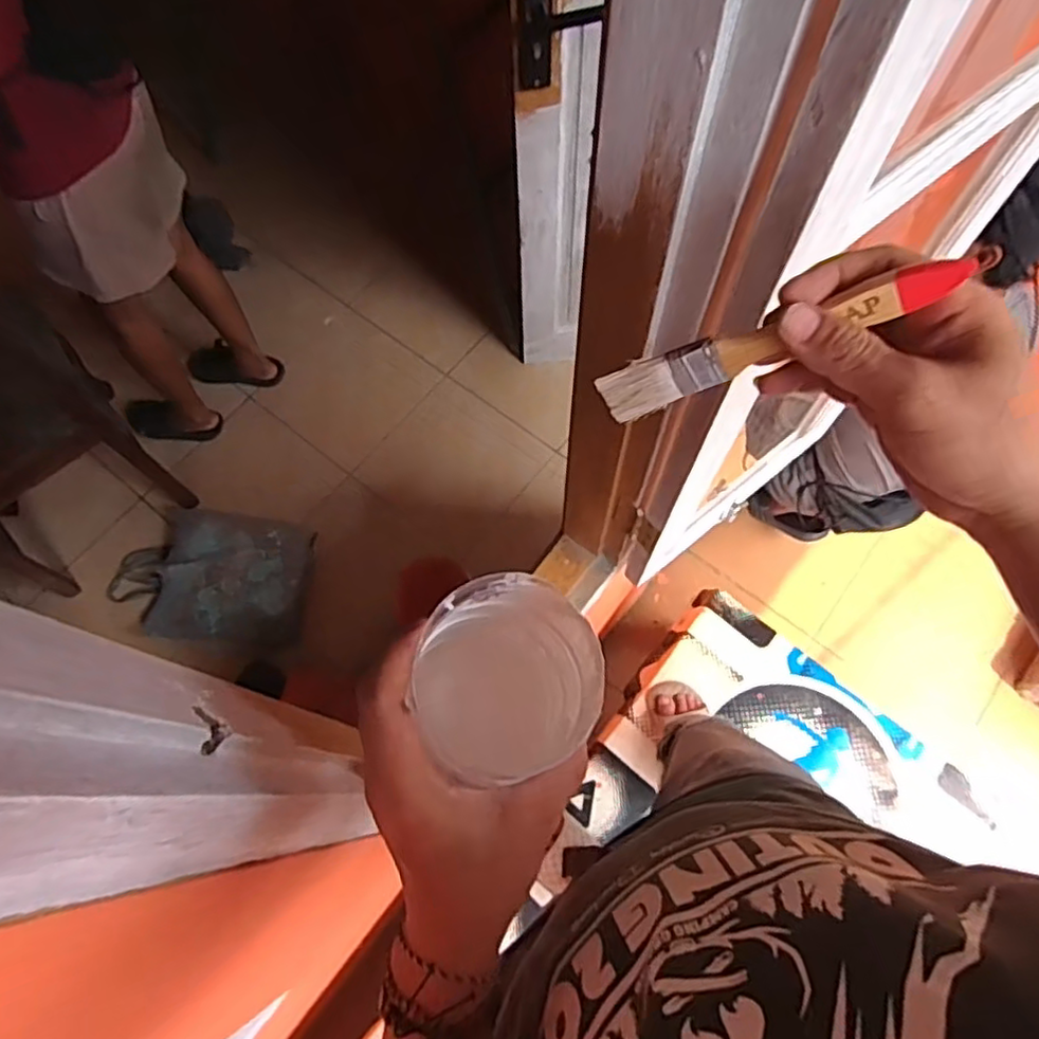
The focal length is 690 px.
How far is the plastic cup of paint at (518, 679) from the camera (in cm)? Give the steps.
Opposite edges: (503, 572), (503, 787)
Physical size ≈ 10.8 cm
Size in pixels = 787 − 572 = 215 px
Depth = focal length × physical size ÷ size in pixels = 690 × 10.8 ÷ 215 = 34.7 cm
